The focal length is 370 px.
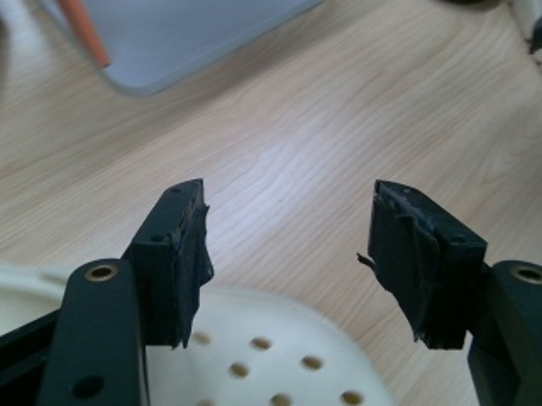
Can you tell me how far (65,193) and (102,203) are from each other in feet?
0.081

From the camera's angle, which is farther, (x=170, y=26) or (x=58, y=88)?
(x=170, y=26)

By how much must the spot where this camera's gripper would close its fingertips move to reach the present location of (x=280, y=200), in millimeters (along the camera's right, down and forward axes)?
(2, -4, 149)

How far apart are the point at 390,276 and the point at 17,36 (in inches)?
12.68

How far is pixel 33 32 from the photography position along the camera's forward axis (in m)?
0.276

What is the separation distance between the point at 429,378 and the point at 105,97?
29.2 cm

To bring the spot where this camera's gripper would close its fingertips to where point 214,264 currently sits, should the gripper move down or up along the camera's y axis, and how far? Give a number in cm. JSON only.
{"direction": "down", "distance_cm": 3.7}

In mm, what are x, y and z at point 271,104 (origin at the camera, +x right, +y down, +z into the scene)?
(0, -79, 295)

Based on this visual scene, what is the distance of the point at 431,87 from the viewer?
34.2 cm

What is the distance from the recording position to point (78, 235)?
0.725 ft

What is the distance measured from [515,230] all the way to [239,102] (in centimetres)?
23.8

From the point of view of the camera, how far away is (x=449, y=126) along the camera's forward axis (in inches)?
12.84

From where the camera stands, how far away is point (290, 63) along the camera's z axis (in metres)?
0.318

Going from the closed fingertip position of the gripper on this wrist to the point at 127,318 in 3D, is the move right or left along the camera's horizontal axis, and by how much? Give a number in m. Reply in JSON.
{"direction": "left", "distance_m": 0.027}

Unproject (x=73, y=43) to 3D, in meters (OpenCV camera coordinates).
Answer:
(-0.155, -0.126, 0.280)

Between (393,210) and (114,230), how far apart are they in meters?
0.186

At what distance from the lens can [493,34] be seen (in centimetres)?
39.5

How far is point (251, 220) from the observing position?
0.250 m

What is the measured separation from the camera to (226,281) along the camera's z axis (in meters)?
0.229

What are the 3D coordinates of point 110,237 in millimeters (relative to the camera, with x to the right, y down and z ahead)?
(-100, 22, 225)

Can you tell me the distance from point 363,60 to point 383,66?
0.020 metres

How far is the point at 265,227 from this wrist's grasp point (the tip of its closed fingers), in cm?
13.9

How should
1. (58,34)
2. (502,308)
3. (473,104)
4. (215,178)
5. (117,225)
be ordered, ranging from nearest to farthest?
(502,308), (117,225), (215,178), (58,34), (473,104)

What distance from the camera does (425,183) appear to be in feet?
0.967

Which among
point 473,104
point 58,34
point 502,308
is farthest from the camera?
point 473,104

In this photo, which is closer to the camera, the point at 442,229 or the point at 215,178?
the point at 442,229
